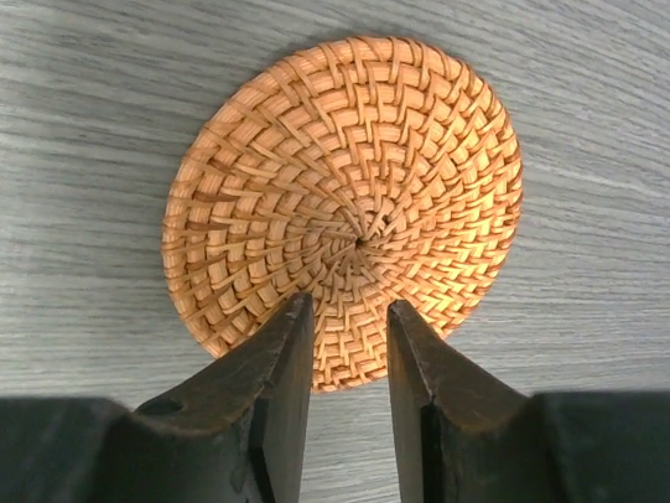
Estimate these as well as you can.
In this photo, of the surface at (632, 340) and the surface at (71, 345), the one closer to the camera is the surface at (71, 345).
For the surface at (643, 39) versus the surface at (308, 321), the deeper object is the surface at (643, 39).
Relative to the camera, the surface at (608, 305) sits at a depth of 22.1 cm.
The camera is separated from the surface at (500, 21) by 14.0 cm.
